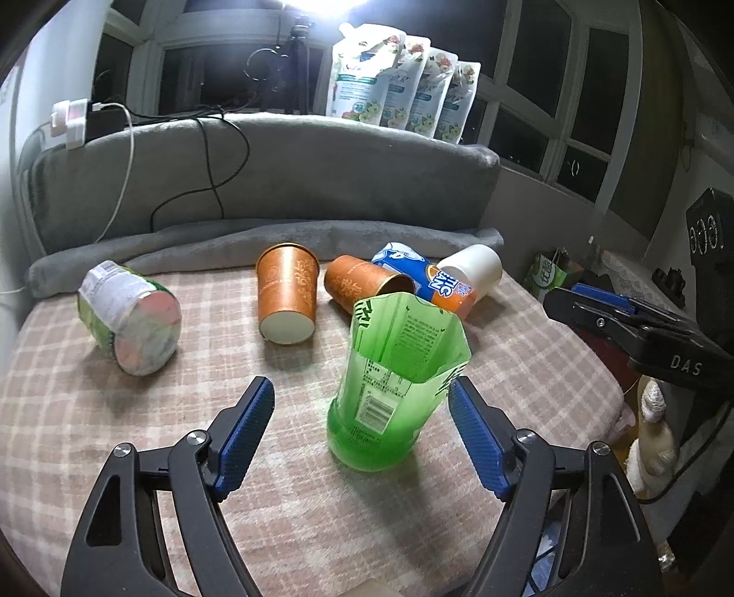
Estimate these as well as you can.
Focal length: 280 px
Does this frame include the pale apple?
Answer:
No
farther from camera: the green cut-bottle cup than the point at [273, 432]? Don't guess: give "none" if it isn't shown.
Answer:
No
Locate a white cup and estimate the distance from the camera (mm). Don't guess: give "none" if it isn't shown.
Answer:
[474, 269], 329 mm
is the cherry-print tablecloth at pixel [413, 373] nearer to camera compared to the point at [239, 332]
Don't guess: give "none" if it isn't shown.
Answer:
none
Measure the straight-line distance from the point at [549, 155] to the orange paper cup at pixel [286, 292]. Don't guess: give "none" if it isn't shown.
Answer:
About 2036 mm
Locate a blue-orange cup and estimate the distance from the camera (mm). Don't guess: give "none" if it isn't shown.
Answer:
[428, 285], 298 mm
